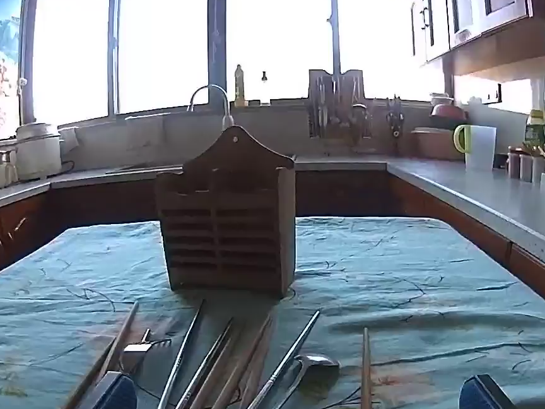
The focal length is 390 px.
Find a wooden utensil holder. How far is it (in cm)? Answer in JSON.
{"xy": [226, 213], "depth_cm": 38.0}
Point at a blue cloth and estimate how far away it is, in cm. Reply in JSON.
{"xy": [446, 315], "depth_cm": 35.7}
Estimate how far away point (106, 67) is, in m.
1.94
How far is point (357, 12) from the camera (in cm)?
183.3
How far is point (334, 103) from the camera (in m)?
1.65
